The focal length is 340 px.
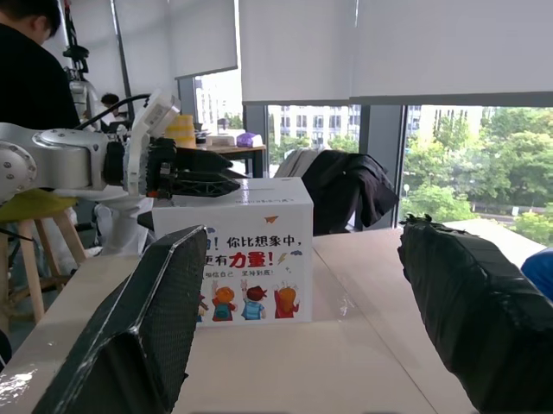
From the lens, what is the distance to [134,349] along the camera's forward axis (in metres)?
0.060

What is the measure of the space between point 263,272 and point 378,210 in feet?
2.010

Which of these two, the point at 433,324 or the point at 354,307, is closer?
the point at 433,324

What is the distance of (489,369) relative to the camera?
6.5 cm

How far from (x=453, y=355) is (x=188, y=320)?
6.1 centimetres

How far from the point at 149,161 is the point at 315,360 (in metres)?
0.263

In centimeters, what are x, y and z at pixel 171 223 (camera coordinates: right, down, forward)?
(-9.7, 1.5, 34.9)

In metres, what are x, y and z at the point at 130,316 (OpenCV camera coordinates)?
(-0.024, 0.019, 0.061)

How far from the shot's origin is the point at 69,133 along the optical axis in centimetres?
34.8

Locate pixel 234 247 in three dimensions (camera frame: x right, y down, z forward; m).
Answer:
(-0.036, 0.043, 0.375)

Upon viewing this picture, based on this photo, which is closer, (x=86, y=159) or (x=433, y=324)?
(x=433, y=324)

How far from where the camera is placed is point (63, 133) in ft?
1.132

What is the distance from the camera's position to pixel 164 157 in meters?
0.339

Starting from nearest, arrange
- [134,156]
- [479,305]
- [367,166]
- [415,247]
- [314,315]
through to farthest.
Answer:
[479,305] → [415,247] → [134,156] → [314,315] → [367,166]

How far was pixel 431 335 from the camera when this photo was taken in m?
0.088

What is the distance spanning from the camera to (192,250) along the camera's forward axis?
90 millimetres

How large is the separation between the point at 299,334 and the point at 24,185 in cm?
32.0

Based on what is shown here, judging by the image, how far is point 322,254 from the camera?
0.583 m

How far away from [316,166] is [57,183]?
2.338 ft

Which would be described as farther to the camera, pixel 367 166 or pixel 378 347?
pixel 367 166

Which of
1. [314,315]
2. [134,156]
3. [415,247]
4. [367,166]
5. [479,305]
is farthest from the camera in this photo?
[367,166]

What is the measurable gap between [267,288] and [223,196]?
116 mm

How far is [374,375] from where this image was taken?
1.115 feet
